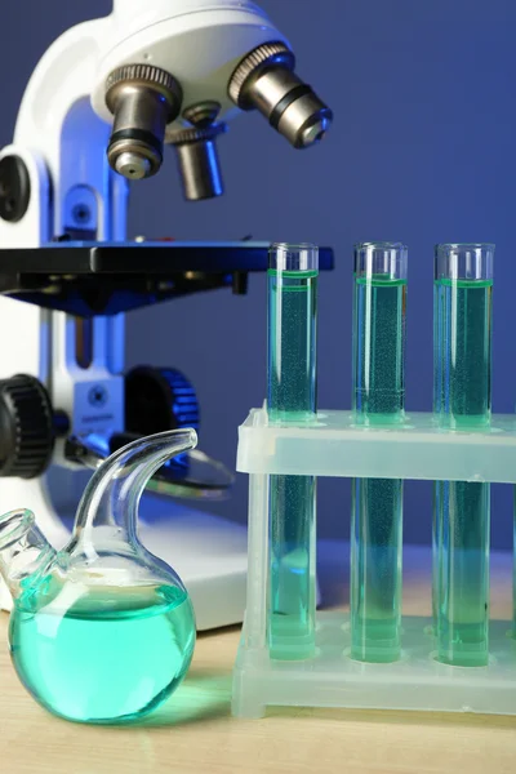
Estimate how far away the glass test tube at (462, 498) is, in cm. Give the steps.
Endpoints: (464, 243), (462, 666)
True size ≈ 15.2 cm
Apparent size = √((464 - 462)² + (666 - 243)²) = 423 px
Focal length ≈ 1700 px
Depth = focal length · true size / apparent size = 1700 · 15.2 / 423 = 61.1 cm
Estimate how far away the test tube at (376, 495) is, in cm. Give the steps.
Endpoints: (379, 242), (373, 662)
True size ≈ 15.2 cm
Apparent size = √((379 - 373)² + (662 - 242)²) = 420 px
Depth = focal length · true size / apparent size = 1700 · 15.2 / 420 = 61.5 cm
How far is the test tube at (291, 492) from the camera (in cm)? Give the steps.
Endpoints: (293, 245), (288, 659)
True size ≈ 15.0 cm
Apparent size = √((293 - 288)² + (659 - 245)²) = 414 px
Depth = focal length · true size / apparent size = 1700 · 15.0 / 414 = 61.6 cm
